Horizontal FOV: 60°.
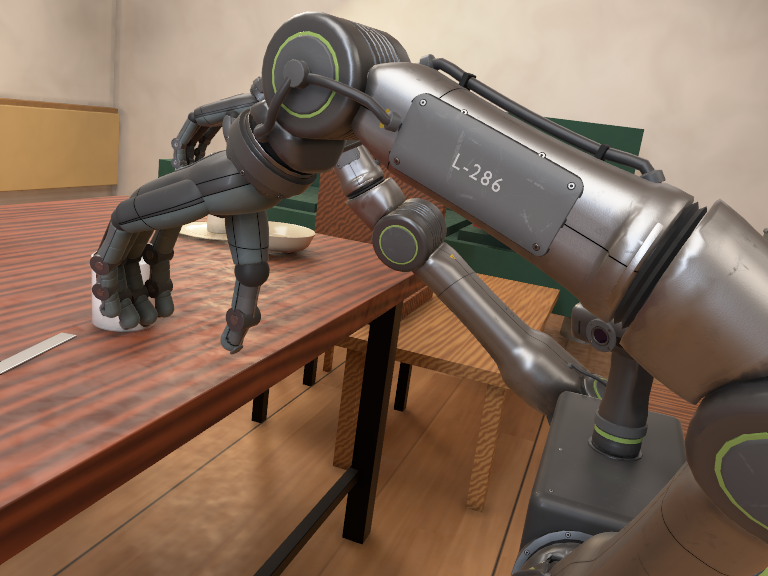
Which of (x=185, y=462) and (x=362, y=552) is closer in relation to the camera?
(x=362, y=552)

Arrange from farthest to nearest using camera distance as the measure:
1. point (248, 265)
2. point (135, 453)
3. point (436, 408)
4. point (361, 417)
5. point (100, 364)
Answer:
point (436, 408)
point (361, 417)
point (100, 364)
point (135, 453)
point (248, 265)

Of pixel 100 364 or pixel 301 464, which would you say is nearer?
pixel 100 364

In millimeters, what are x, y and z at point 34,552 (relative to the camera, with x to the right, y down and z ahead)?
(-825, 624, 1559)

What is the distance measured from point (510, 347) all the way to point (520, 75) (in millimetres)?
3788

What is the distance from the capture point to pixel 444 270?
42.91 inches

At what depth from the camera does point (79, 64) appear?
522.7 cm

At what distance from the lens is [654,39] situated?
4.164 m

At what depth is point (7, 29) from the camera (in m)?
4.584

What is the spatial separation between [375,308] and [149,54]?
16.419 feet

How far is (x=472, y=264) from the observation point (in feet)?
10.403

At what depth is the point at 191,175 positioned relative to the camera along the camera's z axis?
1.471 feet

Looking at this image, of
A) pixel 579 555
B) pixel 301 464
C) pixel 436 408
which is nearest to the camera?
pixel 579 555

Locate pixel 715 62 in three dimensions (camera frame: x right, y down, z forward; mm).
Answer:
(2045, -1391, 4075)

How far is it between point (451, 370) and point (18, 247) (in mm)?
1119

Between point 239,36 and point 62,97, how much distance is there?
1.457 m

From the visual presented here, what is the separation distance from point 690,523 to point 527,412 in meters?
2.427

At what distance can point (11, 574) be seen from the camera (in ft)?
4.860

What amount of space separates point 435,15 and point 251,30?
1.466 metres

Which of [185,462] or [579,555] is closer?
[579,555]

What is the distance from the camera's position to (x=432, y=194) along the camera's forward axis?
0.378 meters

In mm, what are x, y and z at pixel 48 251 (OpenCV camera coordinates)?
(-628, -68, 1236)

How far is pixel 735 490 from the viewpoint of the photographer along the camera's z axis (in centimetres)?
32.1
